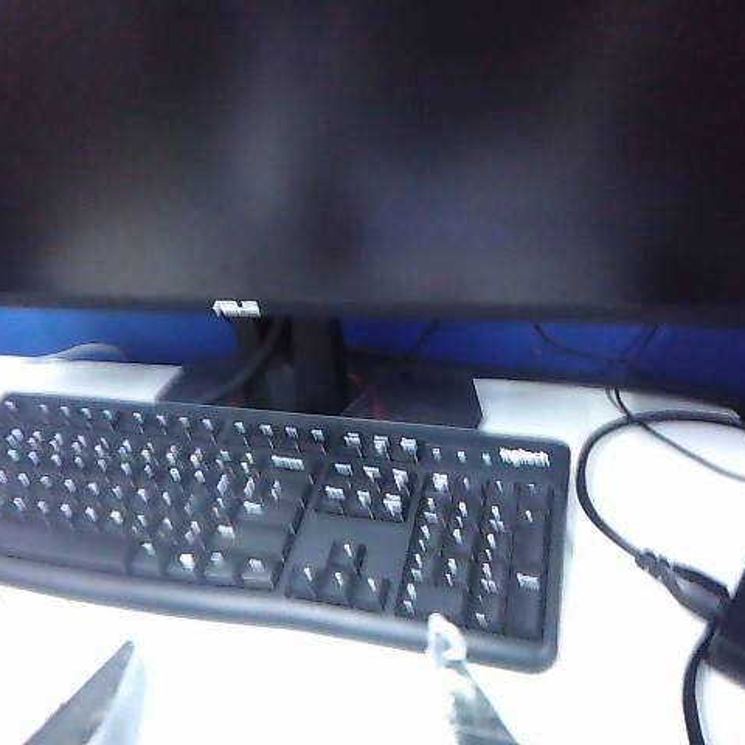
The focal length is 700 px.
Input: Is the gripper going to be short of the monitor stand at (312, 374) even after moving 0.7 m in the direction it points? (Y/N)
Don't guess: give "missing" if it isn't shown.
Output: N
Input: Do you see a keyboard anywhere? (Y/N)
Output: Y
